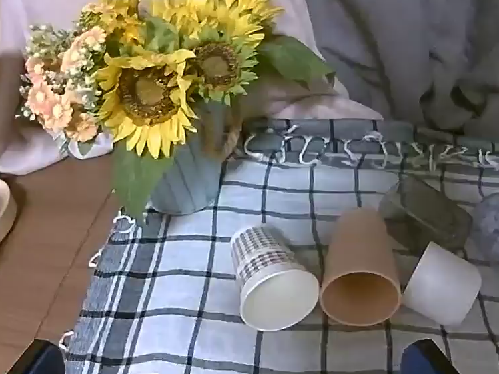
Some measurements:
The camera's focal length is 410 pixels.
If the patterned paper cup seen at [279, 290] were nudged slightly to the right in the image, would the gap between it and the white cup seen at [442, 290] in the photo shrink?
Yes.
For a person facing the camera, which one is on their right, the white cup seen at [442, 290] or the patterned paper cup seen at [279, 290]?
The patterned paper cup.
